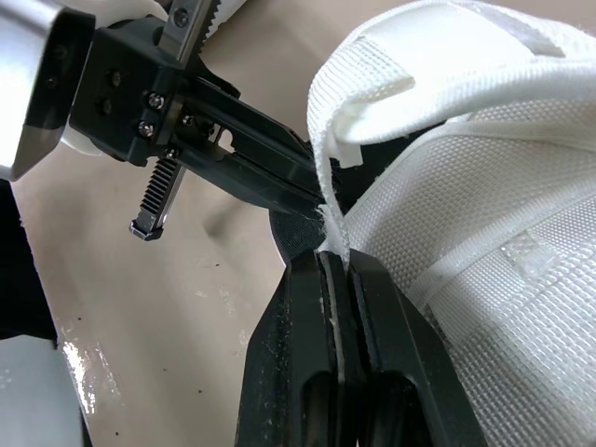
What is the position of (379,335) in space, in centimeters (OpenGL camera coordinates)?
(1.3, -1.8, -6.1)

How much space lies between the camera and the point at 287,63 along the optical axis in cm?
20.7

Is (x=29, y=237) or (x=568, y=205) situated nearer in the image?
(x=568, y=205)

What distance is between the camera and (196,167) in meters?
0.13

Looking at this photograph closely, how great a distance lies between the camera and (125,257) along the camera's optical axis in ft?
0.73

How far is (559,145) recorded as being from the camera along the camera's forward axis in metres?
0.09

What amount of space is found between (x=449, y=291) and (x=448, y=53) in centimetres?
5.3

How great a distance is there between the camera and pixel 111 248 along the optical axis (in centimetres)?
23.1

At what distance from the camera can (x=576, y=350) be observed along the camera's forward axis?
2.67 inches

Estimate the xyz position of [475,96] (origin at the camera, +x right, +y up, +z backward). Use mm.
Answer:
(32, 24, -67)

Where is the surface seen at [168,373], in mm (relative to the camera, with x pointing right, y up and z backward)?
(-68, -76, -188)

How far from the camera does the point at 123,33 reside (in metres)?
0.12

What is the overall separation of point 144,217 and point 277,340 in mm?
125

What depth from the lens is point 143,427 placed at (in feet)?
0.61

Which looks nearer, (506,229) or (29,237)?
(506,229)

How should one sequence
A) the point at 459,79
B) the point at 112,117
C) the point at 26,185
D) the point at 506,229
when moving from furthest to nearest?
1. the point at 26,185
2. the point at 112,117
3. the point at 506,229
4. the point at 459,79

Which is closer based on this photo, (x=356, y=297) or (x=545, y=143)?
(x=356, y=297)

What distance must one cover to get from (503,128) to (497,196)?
19mm

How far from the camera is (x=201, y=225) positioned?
7.99 inches

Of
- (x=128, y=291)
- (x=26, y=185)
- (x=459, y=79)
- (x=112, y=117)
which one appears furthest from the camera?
(x=26, y=185)

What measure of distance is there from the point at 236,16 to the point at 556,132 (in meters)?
0.21

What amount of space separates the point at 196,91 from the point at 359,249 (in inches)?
3.16

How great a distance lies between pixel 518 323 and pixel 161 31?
14.0 centimetres
